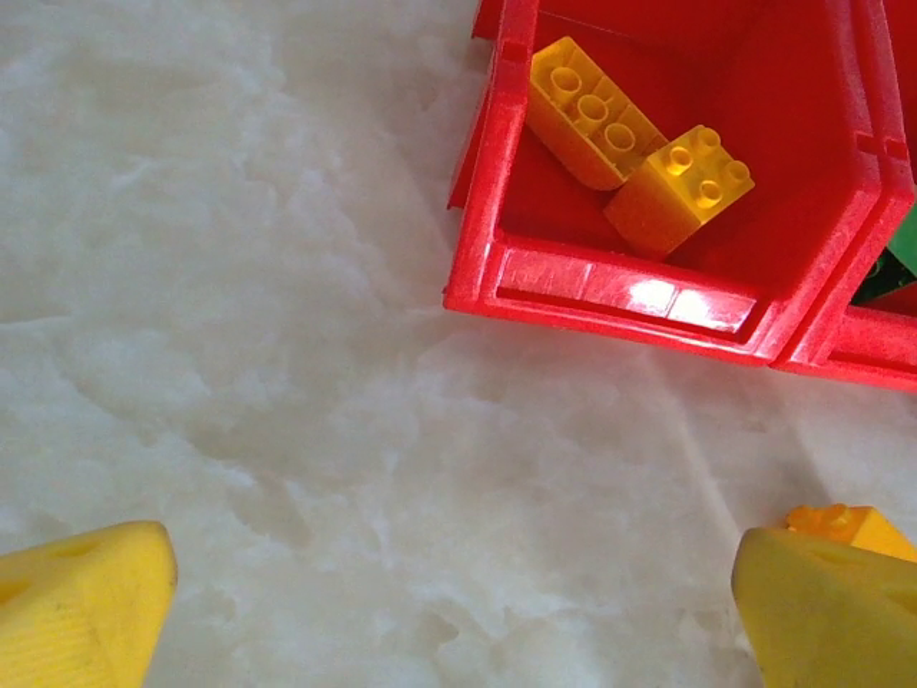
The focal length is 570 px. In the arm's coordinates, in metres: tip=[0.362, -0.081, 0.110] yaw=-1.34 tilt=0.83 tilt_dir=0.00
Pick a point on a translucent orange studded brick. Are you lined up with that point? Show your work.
Translucent orange studded brick: at (857, 526)
Going straight down, the gripper lands at: (381, 553)
Error right in the picture ≈ 0.153 m
Error up in the picture ≈ 0.008 m
Picture right, in the arm's axes = (cos(yaw), sin(yaw)) = (cos(-1.34), sin(-1.34)) = (0.229, -0.973)
Picture up, in the arm's axes = (-sin(yaw), cos(yaw)) = (0.973, 0.229)
Move = error right * picture right + error up * picture up = 0.153 * (0.229, -0.973) + 0.008 * (0.973, 0.229) = (0.043, -0.147) m
New position = tip + move = (0.362, -0.081) + (0.043, -0.147) = (0.405, -0.228) m
Distance to move = sqrt(0.043^2 + (-0.147)^2) = 0.153 m
Lined up (within 0.02 m)? 0.153 >= 0.02, so no
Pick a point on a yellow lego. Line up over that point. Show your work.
Yellow lego: at (689, 179)
Going straight down, the gripper lands at: (381, 553)
Error right in the picture ≈ 0.099 m
Error up in the picture ≈ 0.127 m
Picture right, in the arm's axes = (cos(yaw), sin(yaw)) = (cos(-1.34), sin(-1.34)) = (0.229, -0.973)
Picture up, in the arm's axes = (-sin(yaw), cos(yaw)) = (0.973, 0.229)
Move = error right * picture right + error up * picture up = 0.099 * (0.229, -0.973) + 0.127 * (0.973, 0.229) = (0.146, -0.067) m
New position = tip + move = (0.362, -0.081) + (0.146, -0.067) = (0.508, -0.148) m
Distance to move = sqrt(0.146^2 + (-0.067)^2) = 0.161 m
Lined up before the move (within 0.02 m)? 0.161 >= 0.02, so no
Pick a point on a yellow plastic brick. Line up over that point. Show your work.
Yellow plastic brick: at (583, 118)
Going straight down, the gripper lands at: (381, 553)
Error right in the picture ≈ 0.068 m
Error up in the picture ≈ 0.161 m
Picture right, in the arm's axes = (cos(yaw), sin(yaw)) = (cos(-1.34), sin(-1.34)) = (0.229, -0.973)
Picture up, in the arm's axes = (-sin(yaw), cos(yaw)) = (0.973, 0.229)
Move = error right * picture right + error up * picture up = 0.068 * (0.229, -0.973) + 0.161 * (0.973, 0.229) = (0.172, -0.029) m
New position = tip + move = (0.362, -0.081) + (0.172, -0.029) = (0.534, -0.110) m
Distance to move = sqrt(0.172^2 + (-0.029)^2) = 0.174 m
Lined up before the move (within 0.02 m)? 0.174 >= 0.02, so no
